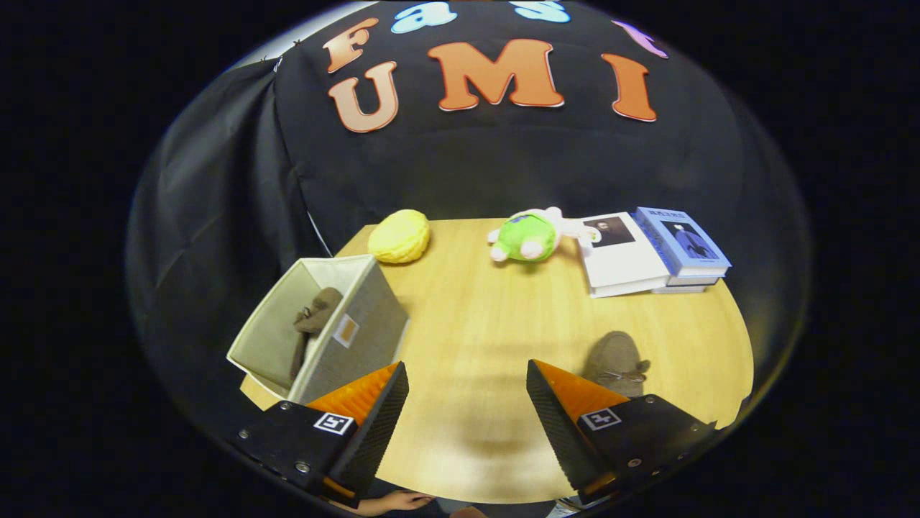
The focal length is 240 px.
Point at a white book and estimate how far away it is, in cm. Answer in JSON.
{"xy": [624, 267], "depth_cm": 36.6}
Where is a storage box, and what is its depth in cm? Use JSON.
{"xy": [353, 350], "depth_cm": 25.5}
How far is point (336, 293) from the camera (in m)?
0.36
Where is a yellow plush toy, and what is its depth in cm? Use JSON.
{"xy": [397, 242], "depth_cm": 51.2}
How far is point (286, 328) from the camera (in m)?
0.31
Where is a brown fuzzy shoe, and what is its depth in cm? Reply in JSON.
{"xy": [614, 369], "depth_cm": 20.3}
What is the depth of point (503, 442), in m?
0.23
